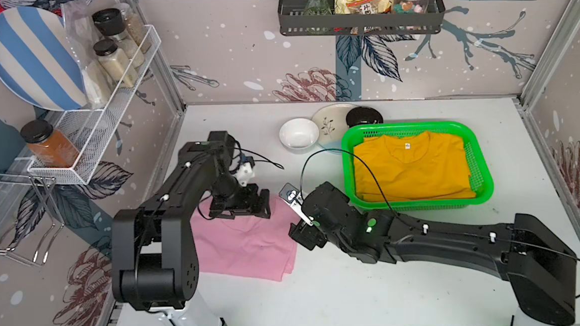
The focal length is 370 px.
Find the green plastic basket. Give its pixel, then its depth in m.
(481, 182), 0.947 m
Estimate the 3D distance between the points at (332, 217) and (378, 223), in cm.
7.7
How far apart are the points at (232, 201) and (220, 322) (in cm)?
23.1
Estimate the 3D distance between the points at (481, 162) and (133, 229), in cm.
82.0
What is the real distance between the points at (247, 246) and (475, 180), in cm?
61.3
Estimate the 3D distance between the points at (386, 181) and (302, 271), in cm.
32.0
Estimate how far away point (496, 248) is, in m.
0.48
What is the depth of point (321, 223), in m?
0.62
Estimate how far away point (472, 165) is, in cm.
98.8
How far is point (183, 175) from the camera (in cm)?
57.9
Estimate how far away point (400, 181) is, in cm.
98.7
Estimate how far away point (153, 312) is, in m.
0.51
